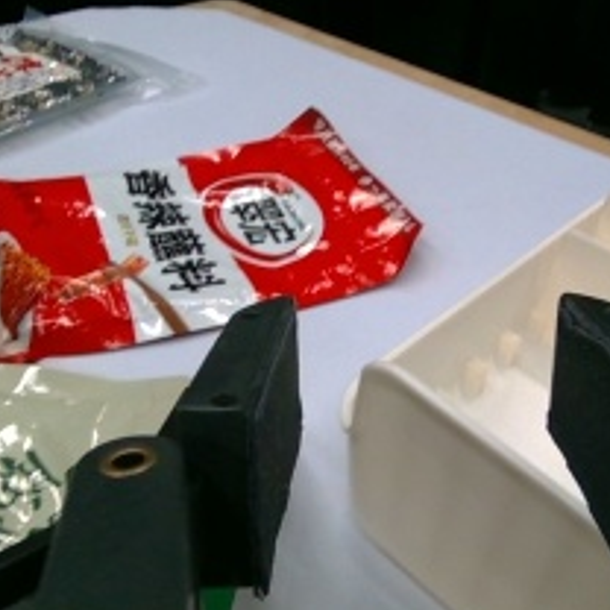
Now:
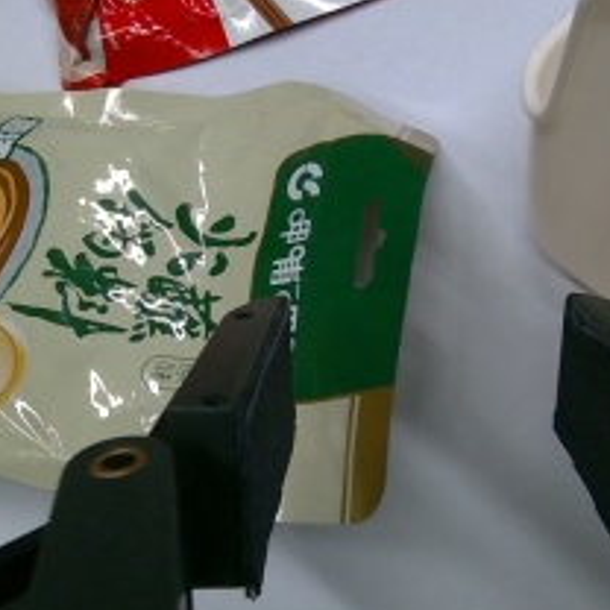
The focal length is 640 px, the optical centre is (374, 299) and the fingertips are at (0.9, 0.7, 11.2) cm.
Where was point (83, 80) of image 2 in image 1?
[8, 356]
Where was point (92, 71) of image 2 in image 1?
[17, 350]
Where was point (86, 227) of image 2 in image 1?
out of view
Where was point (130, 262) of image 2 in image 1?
[16, 514]
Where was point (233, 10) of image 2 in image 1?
[144, 316]
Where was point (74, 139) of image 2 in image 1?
out of view
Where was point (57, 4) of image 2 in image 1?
[0, 295]
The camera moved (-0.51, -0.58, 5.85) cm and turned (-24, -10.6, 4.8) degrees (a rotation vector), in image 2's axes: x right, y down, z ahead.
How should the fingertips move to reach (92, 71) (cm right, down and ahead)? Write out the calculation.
Same point in image 1: (17, 350)
Lens distortion: small
Corrected for the turn = (17, 350) rotated by (24, 10.6, -4.8) degrees = (142, 105)
Parallax in x = 142 - 92 = 50 px
Pixels from centre = 142 - 374 = -232 px
Depth = (focal length * move right - pixels from centre * move ahead) / parallax = (640 * (-0.51) - (-232) * 5.85) / 50 = (-326.4 - (-1357.2)) / 50 = 1030.8 / 50 = 20.6 cm
Right of the camera = (x - centre x) * depth / focal length = (92 - 374) * 20.6 / 640 = -9.1 cm
Down from the camera = (y - centre y) * depth / focal length = (71 - 299) * 20.6 / 640 = -7.3 cm
Offset = (right, down, depth) - fingertips = (-9.1, -7.3, 20.6) - (0.9, 0.7, 11.2) = (-10.0, -8.0, 9.4) cm
Is that point where the fingertips would close? no
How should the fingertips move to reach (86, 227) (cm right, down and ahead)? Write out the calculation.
Same point in image 1: out of view, so can't triangulate
Estimated depth: about 17.9 cm
Right of the camera = (x - centre x) * depth / focal length = (86 - 374) * 17.9 / 640 = -8.1 cm
Down from the camera = (y - centre y) * depth / focal length = (227 - 299) * 17.9 / 640 = -2.0 cm
Offset = (right, down, depth) - fingertips = (-8.1, -2.0, 17.9) - (0.9, 0.7, 11.2) = (-9.0, -2.7, 6.7) cm
Is that point where the fingertips would close? no
